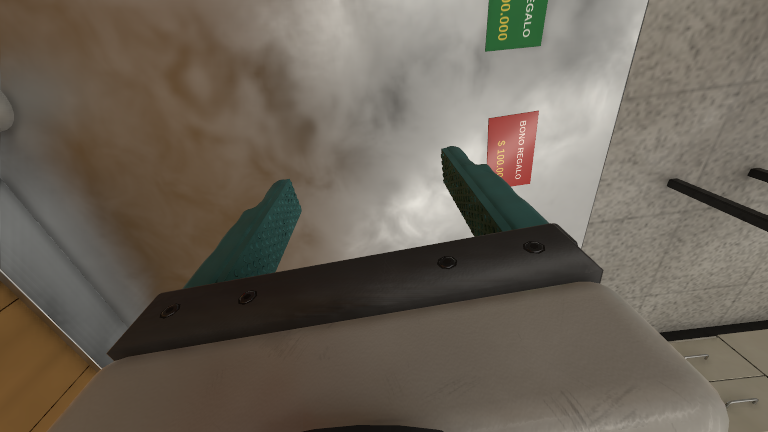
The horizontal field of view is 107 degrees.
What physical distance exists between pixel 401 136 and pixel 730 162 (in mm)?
1903

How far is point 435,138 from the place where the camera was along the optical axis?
318 mm

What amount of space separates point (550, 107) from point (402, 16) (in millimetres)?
180

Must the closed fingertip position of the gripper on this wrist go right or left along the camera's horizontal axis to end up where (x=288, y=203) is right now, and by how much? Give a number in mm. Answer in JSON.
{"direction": "left", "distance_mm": 47}

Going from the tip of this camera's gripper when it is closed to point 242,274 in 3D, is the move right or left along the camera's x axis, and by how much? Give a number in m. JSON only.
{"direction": "left", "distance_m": 0.045}

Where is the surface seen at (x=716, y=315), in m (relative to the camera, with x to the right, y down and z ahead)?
(2.179, 0.652, 1.879)

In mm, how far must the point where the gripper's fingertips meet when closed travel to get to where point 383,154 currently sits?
149

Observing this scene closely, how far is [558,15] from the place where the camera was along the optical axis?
0.874ft

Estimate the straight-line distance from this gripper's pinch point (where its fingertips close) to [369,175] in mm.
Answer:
155

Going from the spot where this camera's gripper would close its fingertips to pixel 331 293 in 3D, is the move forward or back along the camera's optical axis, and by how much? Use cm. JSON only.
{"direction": "back", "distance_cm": 11.6}

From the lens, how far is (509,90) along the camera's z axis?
0.974 ft

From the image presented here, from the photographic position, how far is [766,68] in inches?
44.91

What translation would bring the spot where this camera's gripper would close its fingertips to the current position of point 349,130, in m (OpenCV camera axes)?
(-0.027, -0.070, 0.126)

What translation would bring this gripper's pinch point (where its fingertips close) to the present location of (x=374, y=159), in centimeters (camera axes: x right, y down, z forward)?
(-0.1, -4.2, 14.3)

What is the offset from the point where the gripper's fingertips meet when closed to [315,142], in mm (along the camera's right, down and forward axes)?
(-65, -58, 131)

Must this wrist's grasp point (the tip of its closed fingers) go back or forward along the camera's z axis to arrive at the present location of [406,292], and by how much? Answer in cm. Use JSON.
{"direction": "back", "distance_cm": 12.1}

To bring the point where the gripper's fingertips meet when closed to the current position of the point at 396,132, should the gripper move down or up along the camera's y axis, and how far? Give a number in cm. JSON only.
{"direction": "up", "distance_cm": 6.9}

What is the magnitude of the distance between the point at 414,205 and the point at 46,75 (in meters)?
0.389

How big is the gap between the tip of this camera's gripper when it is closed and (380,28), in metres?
0.172

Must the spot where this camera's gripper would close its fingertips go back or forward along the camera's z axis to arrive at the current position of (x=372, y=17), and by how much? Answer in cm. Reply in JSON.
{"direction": "forward", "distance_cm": 7.7}
